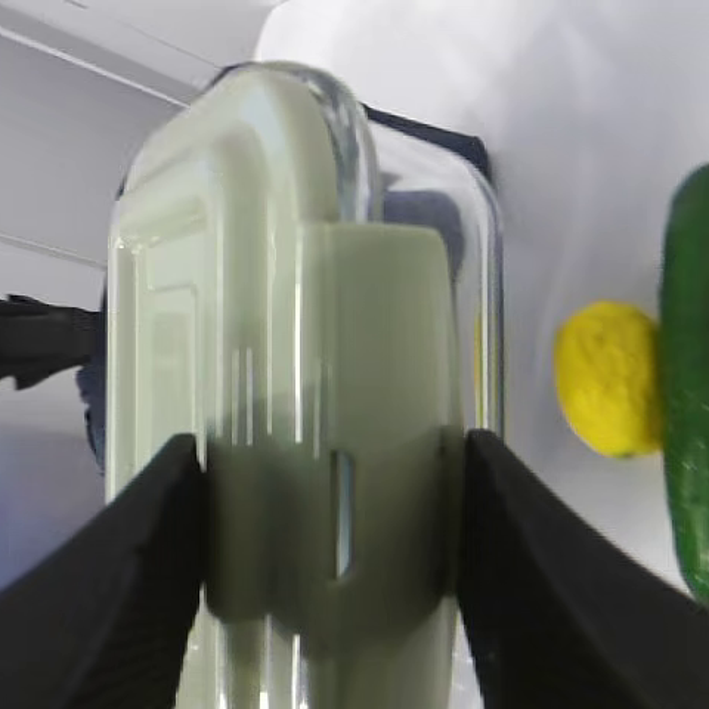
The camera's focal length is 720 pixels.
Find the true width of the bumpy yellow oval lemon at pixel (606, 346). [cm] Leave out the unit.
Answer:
4
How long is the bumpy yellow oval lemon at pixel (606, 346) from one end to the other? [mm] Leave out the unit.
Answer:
65
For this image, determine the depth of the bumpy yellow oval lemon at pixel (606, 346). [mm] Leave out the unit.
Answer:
301
